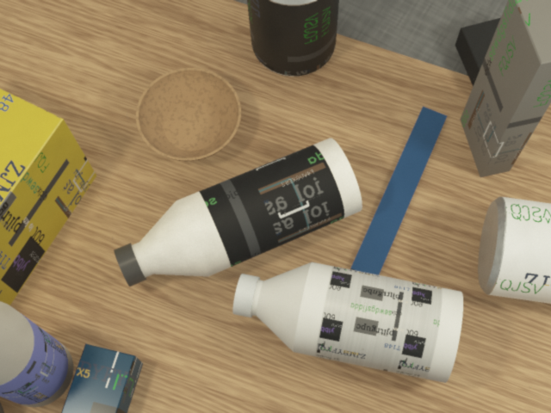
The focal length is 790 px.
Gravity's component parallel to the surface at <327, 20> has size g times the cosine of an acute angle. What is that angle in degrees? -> 0°
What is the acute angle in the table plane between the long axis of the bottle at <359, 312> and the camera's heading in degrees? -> 73°
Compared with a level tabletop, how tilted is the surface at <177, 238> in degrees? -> 29°
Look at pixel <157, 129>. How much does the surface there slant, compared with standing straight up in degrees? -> 46°
